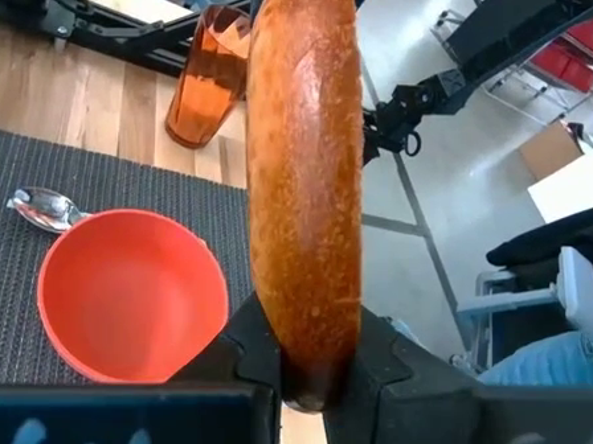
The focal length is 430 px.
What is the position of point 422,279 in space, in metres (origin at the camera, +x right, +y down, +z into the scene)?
(0.620, 0.286, 2.172)

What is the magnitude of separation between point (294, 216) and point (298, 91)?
0.019 meters

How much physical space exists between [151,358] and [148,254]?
0.095 metres

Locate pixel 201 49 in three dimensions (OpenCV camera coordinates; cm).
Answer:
(-9.9, -18.0, 44.2)

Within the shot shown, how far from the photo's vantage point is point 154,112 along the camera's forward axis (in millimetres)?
544

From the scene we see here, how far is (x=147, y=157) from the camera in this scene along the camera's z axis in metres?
0.500

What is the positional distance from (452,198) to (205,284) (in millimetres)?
2616

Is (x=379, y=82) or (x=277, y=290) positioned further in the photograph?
(x=379, y=82)

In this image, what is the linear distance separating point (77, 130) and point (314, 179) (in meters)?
0.480

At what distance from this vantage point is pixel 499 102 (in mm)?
4370

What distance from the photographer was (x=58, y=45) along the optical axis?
511mm

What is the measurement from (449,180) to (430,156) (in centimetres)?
20.1

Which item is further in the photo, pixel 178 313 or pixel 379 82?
pixel 379 82

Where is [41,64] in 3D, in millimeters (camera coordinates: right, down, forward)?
(-303, -188, 486)

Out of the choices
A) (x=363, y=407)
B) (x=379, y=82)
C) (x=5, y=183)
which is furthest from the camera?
(x=379, y=82)

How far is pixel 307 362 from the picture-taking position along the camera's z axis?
0.240 feet

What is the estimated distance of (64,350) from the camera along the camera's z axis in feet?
0.924

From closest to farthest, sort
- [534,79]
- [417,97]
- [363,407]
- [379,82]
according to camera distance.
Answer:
[363,407] < [417,97] < [379,82] < [534,79]

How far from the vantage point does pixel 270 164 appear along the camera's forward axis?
69mm

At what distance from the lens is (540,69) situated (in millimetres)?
4310

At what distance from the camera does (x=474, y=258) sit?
253.6cm

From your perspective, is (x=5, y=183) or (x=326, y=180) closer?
(x=326, y=180)

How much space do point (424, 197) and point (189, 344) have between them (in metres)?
2.403
